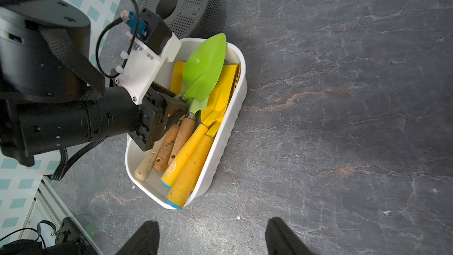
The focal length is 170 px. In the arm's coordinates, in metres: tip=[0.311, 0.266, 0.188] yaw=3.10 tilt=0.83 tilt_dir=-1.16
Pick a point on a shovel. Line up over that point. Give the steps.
Shovel: pixel (203, 68)
Spot straight below the gripper: (265, 204)
Gap right in the image ≈ -0.068 m
Gap up in the image ≈ 0.187 m
Image right, in the arm's axes = (cos(yaw), sin(yaw)) = (cos(3.10), sin(3.10)) = (-0.999, 0.042)
Image up, in the arm's axes = (-sin(yaw), cos(yaw)) = (-0.042, -0.999)
Move = gap right × image right + gap up × image up = -0.068 × (-0.999, 0.042) + 0.187 × (-0.042, -0.999) = (0.060, -0.190) m
New position = tip + move = (0.311, 0.266) + (0.060, -0.190) = (0.371, 0.076) m
Distance to move = √(0.060² + (-0.190)²) = 0.199 m
Lined up before the move (within 0.02 m)? 0.199 ≥ 0.02, so no
